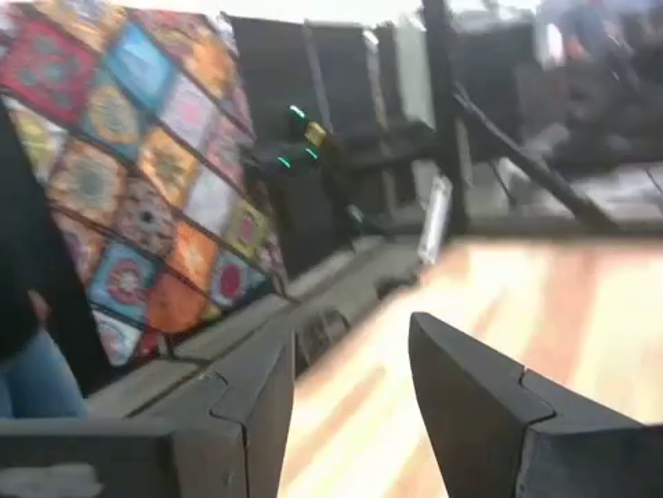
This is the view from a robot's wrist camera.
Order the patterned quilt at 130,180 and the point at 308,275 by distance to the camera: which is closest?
the patterned quilt at 130,180
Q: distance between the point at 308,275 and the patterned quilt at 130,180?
1.50 m
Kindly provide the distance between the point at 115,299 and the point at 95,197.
0.49 m
